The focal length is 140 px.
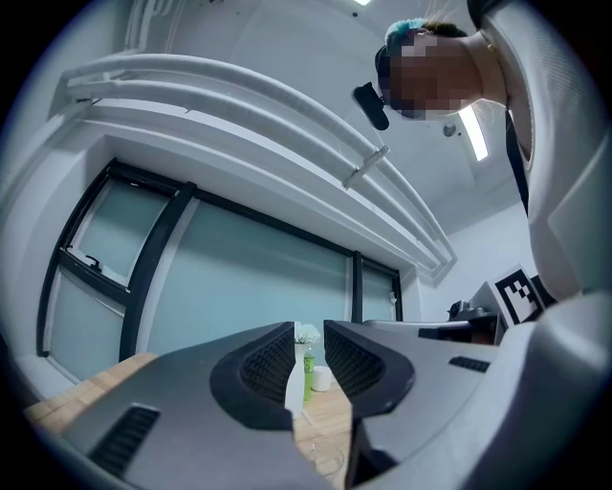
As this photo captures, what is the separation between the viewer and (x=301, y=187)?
3.529ft

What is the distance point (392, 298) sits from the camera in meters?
1.72

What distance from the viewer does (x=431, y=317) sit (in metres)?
1.64

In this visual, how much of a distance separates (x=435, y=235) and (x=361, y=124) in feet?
5.65

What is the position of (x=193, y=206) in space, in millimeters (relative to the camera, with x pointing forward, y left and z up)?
(909, 862, 310)

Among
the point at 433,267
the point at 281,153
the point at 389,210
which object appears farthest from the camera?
the point at 433,267

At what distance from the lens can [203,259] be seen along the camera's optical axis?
0.84 metres

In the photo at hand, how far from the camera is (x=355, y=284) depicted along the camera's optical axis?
137.8 centimetres

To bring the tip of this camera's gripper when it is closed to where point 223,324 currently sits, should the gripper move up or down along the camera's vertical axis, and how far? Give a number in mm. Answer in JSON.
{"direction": "down", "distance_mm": 442}

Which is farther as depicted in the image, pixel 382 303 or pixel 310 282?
pixel 382 303

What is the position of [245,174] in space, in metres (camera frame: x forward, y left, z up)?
(0.850, 0.407, 0.477)

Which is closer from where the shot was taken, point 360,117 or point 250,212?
point 250,212

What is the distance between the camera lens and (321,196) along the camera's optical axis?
1.15 m

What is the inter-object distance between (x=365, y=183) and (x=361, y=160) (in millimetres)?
196

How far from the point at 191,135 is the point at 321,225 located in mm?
1232

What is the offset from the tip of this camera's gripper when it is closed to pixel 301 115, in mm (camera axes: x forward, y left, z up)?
(520, 37, 780)

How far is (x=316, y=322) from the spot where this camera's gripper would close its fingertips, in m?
1.16

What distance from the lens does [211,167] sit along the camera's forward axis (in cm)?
75.1

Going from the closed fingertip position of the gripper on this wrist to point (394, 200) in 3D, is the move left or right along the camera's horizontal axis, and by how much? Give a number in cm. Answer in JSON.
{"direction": "right", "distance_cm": 75.5}

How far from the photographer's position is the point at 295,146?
2.644 feet

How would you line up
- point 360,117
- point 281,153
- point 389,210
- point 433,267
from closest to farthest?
point 281,153 < point 389,210 < point 360,117 < point 433,267

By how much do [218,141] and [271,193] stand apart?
552mm

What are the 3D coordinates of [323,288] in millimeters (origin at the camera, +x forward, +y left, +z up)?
(1262, -150, -377)

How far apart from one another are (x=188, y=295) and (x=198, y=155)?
35.36 inches

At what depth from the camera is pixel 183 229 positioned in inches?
32.41

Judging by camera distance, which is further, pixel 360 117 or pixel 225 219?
pixel 360 117

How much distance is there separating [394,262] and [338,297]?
0.96 metres
